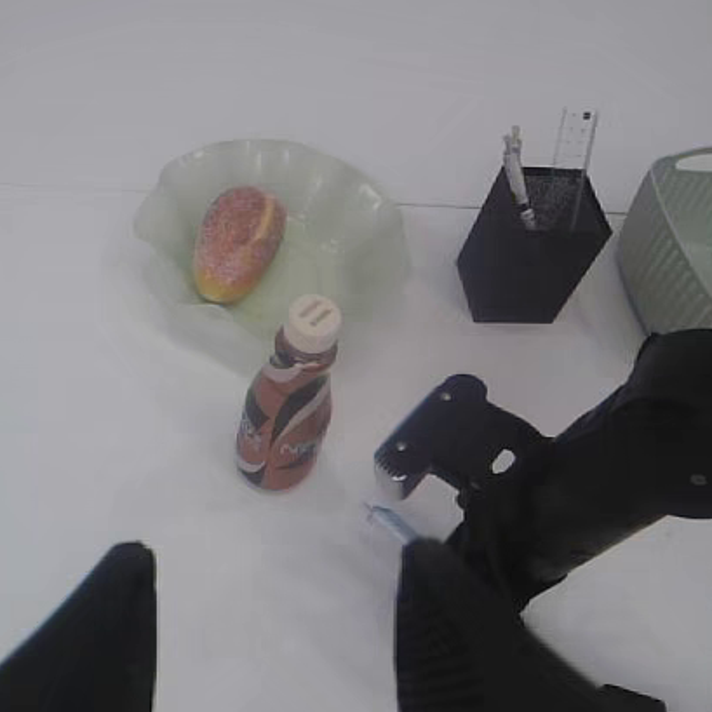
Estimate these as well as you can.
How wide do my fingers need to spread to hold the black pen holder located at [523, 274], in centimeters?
9.3 centimeters

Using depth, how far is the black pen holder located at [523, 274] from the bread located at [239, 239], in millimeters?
223 millimeters

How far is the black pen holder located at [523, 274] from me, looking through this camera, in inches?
26.3 inches

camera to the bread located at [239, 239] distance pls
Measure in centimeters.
65.9 centimeters

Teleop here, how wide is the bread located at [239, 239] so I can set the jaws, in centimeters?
6.1 centimeters

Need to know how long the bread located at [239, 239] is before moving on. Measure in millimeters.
98 millimeters

